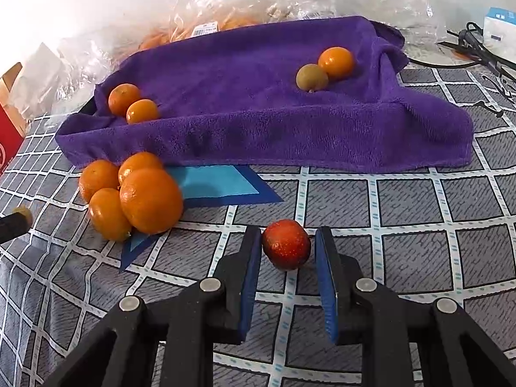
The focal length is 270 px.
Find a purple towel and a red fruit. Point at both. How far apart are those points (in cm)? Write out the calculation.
Purple towel: pixel (225, 93), depth ≈ 25.1 cm
Red fruit: pixel (286, 242), depth ≈ 10.8 cm
Gap in the image plane ≈ 12.0 cm
Depth gap = 25.1 − 10.8 = 14.3 cm
Distance = √(gap in the image plane² + depth gap²) = √(12.0² + 14.3²) = 18.7 cm
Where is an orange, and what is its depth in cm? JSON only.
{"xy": [151, 197], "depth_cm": 13.6}
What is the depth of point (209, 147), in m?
0.179
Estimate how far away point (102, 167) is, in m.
0.171
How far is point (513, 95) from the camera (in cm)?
20.2
